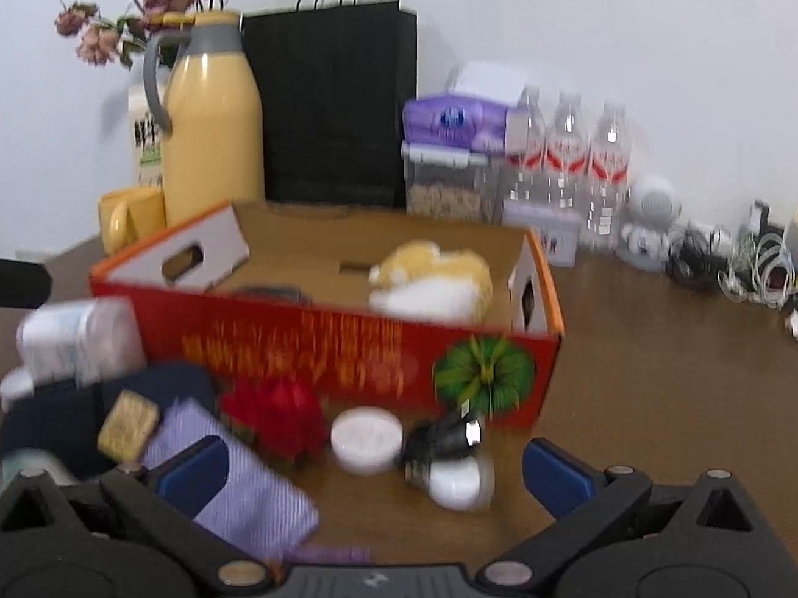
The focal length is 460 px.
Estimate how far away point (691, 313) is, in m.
0.441
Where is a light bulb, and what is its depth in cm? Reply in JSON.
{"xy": [453, 464], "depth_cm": 22.8}
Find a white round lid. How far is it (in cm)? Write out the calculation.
Position in the image: (366, 438)
Opposite edges: (330, 441), (402, 441)
Size in pixels = 402 - 330 = 72 px
Physical size ≈ 4.0 cm
Depth = focal length * physical size / size in pixels = 460 * 4.0 / 72 = 25.6 cm
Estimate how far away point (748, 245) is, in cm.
50.6
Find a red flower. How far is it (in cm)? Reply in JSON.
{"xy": [279, 418], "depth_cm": 22.7}
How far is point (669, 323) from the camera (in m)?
0.416
